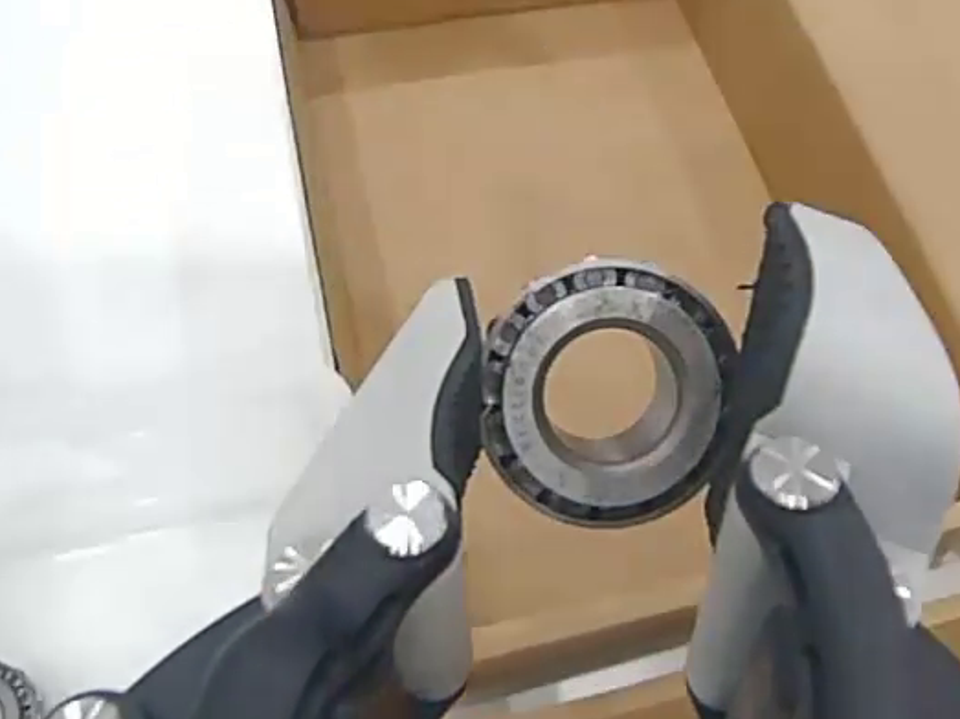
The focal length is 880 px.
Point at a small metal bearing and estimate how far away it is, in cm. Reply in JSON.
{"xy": [626, 477], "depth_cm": 11.9}
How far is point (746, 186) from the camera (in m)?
0.407
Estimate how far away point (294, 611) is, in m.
0.078
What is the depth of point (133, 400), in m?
0.337
